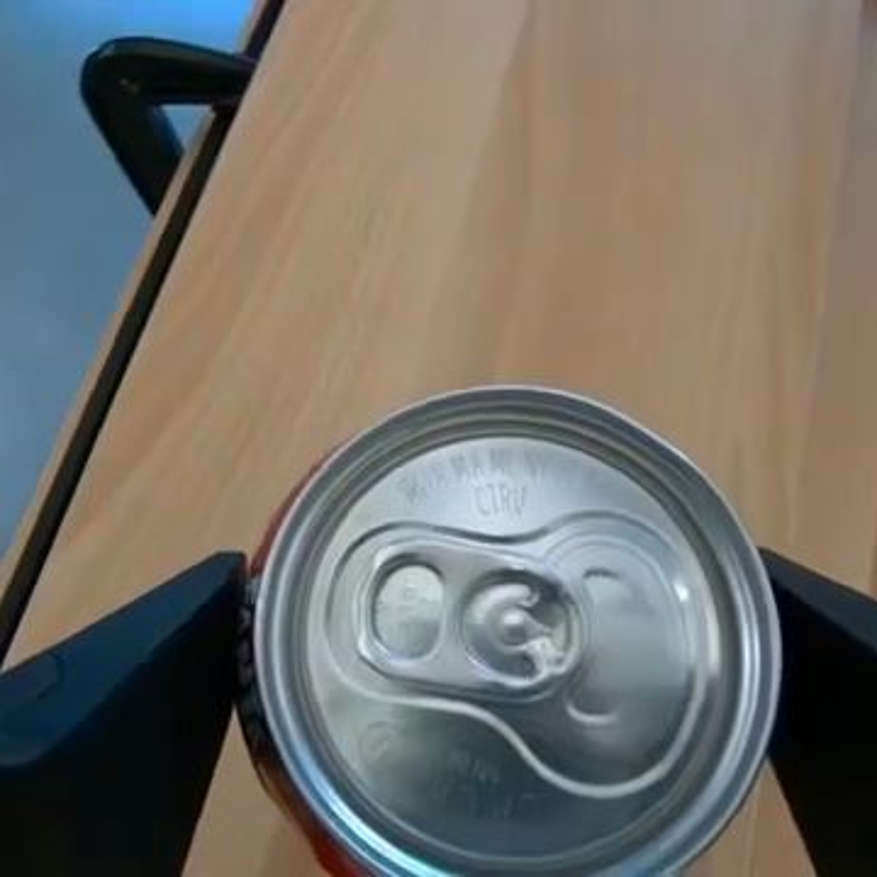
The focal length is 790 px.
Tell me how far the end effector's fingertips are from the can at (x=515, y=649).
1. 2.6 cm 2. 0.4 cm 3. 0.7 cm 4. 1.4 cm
1

